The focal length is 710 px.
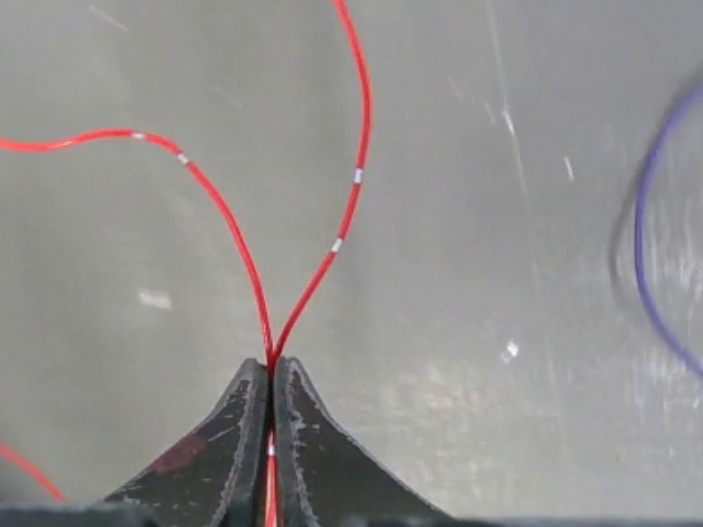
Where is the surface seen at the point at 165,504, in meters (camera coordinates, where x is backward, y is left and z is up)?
(-0.074, 0.020, -0.026)

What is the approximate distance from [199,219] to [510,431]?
0.116m

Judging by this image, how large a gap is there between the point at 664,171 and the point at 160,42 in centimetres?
15.0

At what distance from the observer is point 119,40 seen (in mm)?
216

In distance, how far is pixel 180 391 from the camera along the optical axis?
0.234 m

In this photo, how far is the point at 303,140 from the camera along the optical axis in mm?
211

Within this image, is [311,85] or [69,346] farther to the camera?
[69,346]

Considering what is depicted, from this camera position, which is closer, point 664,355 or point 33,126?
point 664,355

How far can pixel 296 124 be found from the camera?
21.1cm

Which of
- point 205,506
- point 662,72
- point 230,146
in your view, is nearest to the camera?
point 205,506

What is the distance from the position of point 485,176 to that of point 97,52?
12.7 cm

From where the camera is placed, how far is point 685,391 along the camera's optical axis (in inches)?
8.03

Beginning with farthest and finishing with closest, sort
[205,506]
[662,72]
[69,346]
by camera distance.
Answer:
[69,346], [662,72], [205,506]

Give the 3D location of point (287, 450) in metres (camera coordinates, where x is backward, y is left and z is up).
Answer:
(-0.094, 0.009, -0.025)

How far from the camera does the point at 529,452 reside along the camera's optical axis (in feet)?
0.706

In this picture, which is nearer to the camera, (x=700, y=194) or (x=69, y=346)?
(x=700, y=194)

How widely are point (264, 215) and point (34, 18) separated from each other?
100 millimetres

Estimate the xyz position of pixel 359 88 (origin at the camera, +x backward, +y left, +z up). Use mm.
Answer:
(-206, -2, 51)

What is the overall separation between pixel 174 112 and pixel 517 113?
103 mm

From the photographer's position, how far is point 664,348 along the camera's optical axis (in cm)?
20.3

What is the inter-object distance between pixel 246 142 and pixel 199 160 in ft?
0.054

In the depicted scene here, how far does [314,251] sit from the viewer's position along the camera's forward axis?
0.711ft

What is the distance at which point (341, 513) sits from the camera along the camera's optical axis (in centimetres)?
7.3
